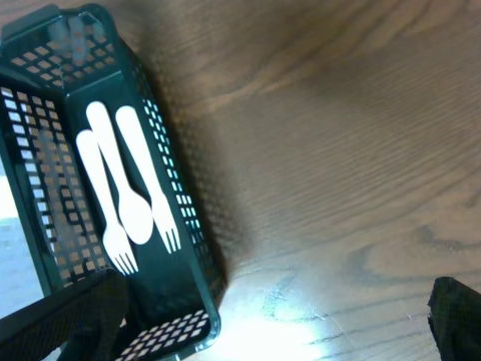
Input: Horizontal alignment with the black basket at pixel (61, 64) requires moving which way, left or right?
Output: left
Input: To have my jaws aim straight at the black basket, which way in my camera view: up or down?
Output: up
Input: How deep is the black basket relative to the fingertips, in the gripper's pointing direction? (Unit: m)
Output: 0.256 metres
